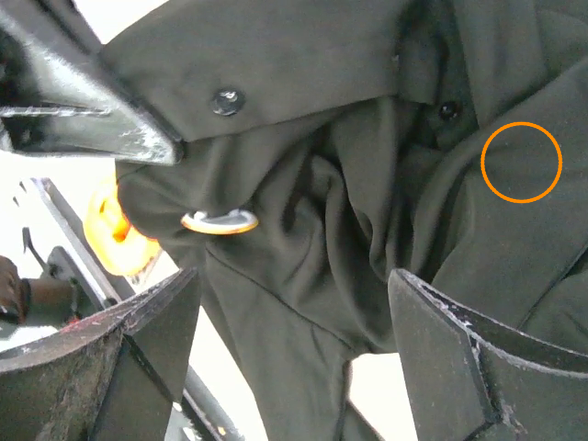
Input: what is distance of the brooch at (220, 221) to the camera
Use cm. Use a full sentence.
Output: The depth at the brooch at (220, 221) is 22.0 cm.
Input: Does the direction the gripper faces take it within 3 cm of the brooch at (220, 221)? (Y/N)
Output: N
